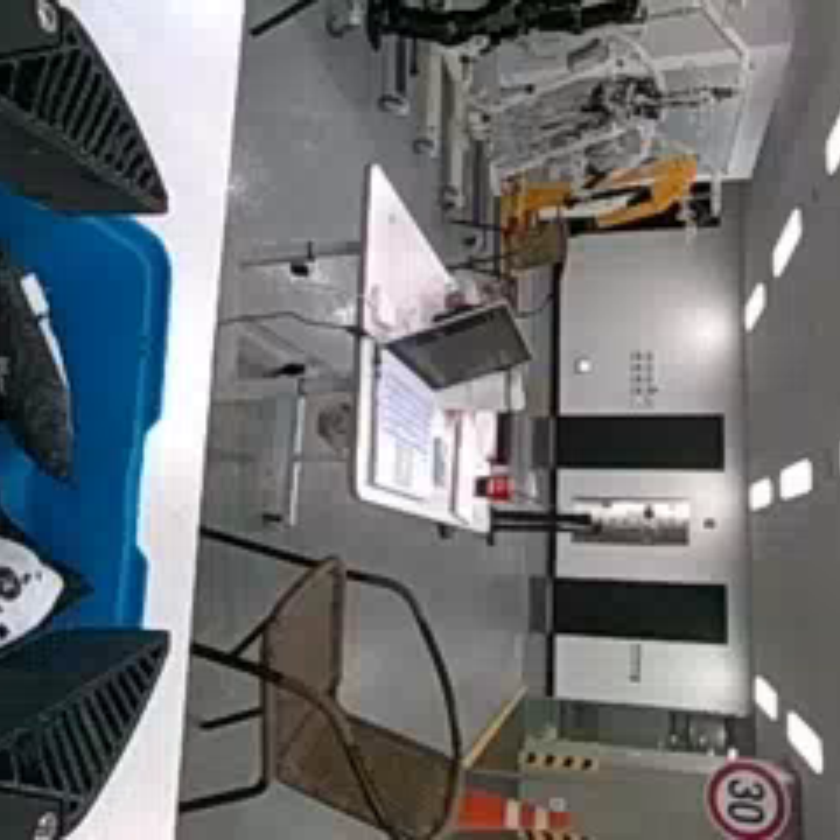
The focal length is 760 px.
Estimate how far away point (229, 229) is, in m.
2.186
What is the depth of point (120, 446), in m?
0.473
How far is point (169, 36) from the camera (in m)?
0.634
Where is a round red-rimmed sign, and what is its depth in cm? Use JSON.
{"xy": [747, 796], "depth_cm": 427.5}
